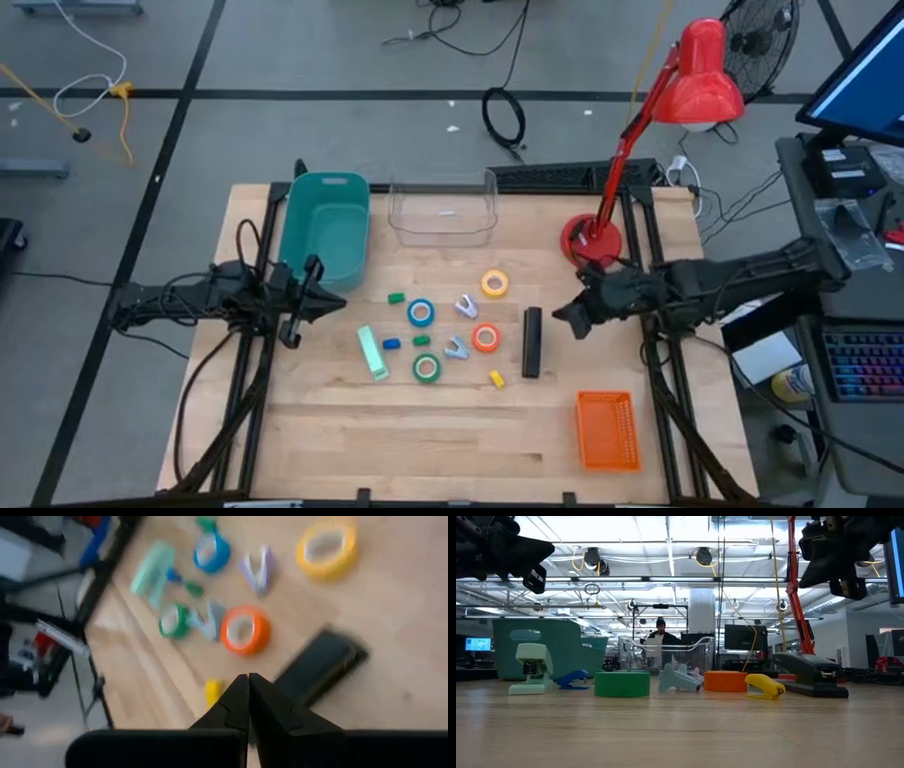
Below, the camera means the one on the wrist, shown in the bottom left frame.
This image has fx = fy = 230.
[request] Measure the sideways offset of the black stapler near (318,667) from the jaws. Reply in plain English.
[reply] Looks like 0.069 m to the right.
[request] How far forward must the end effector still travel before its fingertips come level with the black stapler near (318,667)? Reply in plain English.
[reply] 0.078 m more.
